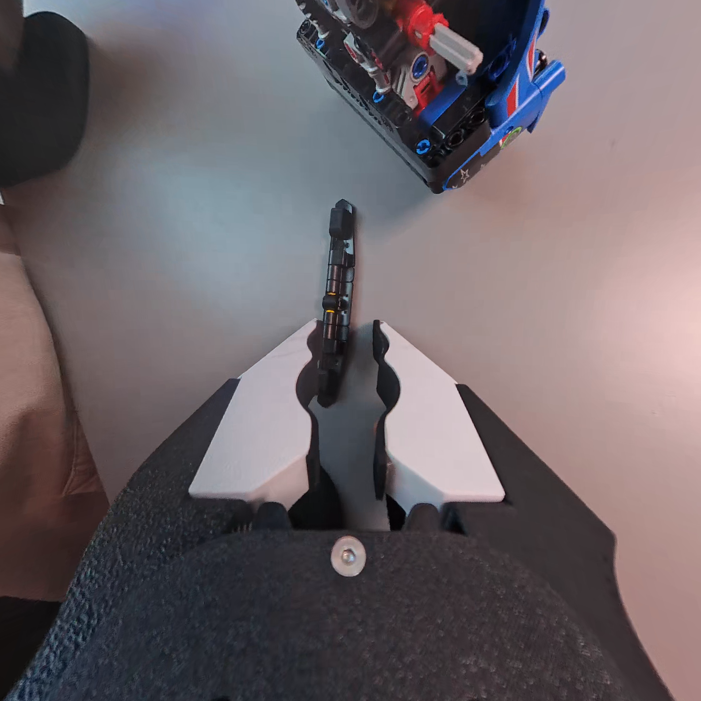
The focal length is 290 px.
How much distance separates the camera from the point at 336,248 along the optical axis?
16.1 centimetres

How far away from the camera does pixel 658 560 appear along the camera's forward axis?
0.115m

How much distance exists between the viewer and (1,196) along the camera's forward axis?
29.5 cm

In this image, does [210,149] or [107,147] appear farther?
[107,147]

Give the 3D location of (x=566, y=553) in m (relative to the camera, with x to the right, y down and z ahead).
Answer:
(0.039, 0.037, 0.054)

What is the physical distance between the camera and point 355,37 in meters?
0.089

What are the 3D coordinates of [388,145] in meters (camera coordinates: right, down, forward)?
(0.019, -0.103, 0.148)

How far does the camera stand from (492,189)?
138mm

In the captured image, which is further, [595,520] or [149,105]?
[149,105]

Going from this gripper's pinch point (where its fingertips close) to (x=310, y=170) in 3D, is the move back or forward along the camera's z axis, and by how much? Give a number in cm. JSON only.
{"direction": "forward", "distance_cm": 2.0}

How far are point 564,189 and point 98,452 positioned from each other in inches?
13.71

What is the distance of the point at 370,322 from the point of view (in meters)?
0.159

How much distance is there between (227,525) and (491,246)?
147mm

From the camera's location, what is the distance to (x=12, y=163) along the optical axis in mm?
264

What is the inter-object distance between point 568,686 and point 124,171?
0.336m

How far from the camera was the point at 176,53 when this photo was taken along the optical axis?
21.3 cm

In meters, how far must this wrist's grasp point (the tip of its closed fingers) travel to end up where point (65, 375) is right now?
0.268

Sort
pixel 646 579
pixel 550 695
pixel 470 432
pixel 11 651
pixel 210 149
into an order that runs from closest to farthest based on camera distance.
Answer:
pixel 550 695, pixel 470 432, pixel 646 579, pixel 210 149, pixel 11 651

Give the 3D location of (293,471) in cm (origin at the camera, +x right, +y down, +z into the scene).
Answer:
(-1.3, 2.8, 6.8)

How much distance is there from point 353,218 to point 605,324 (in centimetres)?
12.8

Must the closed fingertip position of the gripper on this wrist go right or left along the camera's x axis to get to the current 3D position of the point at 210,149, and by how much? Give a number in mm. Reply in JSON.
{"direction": "left", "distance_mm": 96}

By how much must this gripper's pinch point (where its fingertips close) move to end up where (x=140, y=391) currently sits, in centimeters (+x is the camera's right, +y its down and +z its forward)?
(-15.8, 4.6, 6.8)

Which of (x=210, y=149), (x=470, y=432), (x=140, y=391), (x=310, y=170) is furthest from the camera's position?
(x=140, y=391)

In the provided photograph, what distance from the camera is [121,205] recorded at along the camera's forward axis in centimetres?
23.2

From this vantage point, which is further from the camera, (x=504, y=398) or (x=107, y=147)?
(x=107, y=147)

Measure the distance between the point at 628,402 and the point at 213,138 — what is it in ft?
0.902
